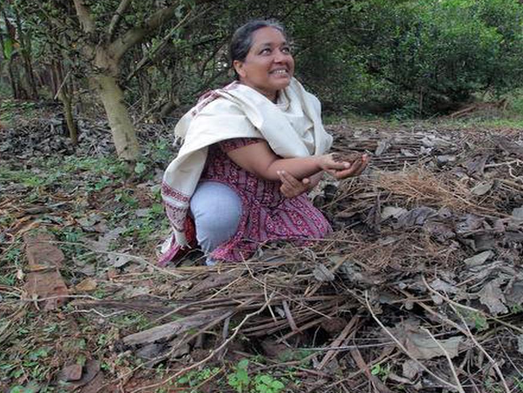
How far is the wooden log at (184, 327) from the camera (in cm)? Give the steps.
Edges: (125, 345), (232, 309)
True span ≈ 38.3 cm
Span in the image = √((232 − 125)² + (345 − 309)²) = 113 px
Focal length ≈ 450 px
Distance = focal length × true span ÷ span in the image = 450 × 38.3 ÷ 113 = 152.5 cm
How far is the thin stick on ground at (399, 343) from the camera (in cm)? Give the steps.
Edges: (365, 304), (464, 391)
True span ≈ 40.1 cm
Span in the image = √((464 − 365)² + (391 − 304)²) = 132 px
Distance = focal length × true span ÷ span in the image = 450 × 40.1 ÷ 132 = 136.7 cm
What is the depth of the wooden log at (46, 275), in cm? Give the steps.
Edges: (46, 231), (47, 309)
True span ≈ 33.8 cm
Span in the image = √((47 − 46)² + (309 − 231)²) = 78 px
Distance = focal length × true span ÷ span in the image = 450 × 33.8 ÷ 78 = 195.0 cm
